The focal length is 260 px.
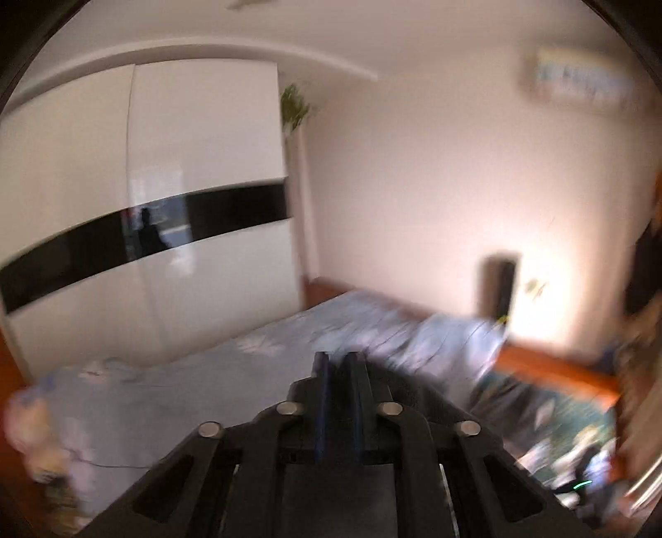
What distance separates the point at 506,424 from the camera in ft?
1.304

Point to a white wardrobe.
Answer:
[145, 166]

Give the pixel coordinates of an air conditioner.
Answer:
(579, 79)

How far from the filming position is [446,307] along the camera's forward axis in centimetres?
190.6

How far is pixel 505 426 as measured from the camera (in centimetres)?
39.5
